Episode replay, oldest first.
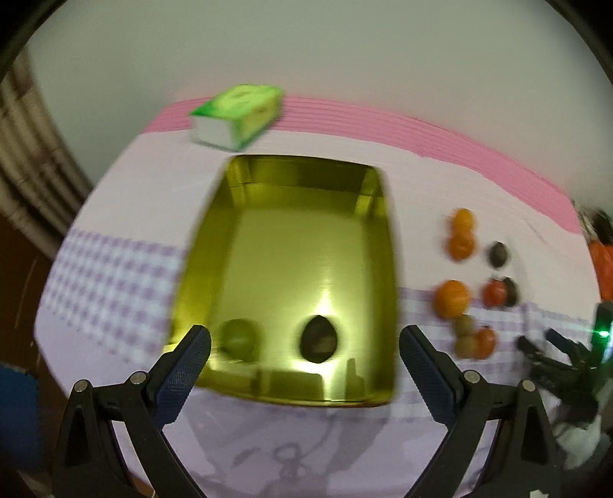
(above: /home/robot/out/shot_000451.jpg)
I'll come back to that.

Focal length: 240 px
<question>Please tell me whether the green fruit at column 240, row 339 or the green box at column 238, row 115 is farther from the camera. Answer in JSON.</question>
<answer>{"result": "green box"}</answer>
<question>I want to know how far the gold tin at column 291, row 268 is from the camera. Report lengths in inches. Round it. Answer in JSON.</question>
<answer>{"result_in": 9}</answer>
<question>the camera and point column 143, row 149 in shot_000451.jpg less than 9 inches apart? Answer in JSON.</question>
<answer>{"result": false}</answer>
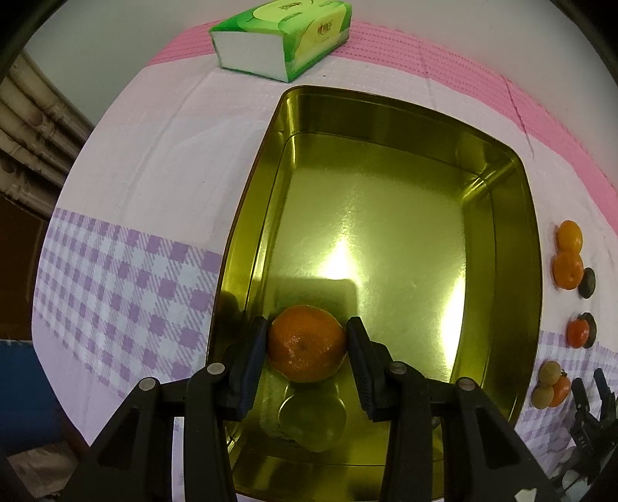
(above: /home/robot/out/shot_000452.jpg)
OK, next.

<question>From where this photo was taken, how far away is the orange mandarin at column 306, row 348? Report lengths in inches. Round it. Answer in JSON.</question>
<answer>{"result_in": 4}</answer>
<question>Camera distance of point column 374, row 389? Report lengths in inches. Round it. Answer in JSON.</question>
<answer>{"result_in": 3}</answer>
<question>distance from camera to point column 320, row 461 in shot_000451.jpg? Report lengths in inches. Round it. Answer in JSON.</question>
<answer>{"result_in": 6}</answer>
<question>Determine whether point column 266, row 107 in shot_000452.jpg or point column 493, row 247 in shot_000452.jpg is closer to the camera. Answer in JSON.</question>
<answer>{"result": "point column 493, row 247 in shot_000452.jpg"}</answer>
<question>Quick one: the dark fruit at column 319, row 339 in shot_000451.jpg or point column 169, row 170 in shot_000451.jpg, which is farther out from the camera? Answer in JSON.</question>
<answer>{"result": "point column 169, row 170 in shot_000451.jpg"}</answer>
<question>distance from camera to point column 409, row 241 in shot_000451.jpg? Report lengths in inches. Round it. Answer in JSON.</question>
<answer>{"result_in": 10}</answer>
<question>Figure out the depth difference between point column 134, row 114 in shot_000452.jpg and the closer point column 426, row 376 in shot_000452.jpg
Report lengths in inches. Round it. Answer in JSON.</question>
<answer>{"result_in": 2}</answer>
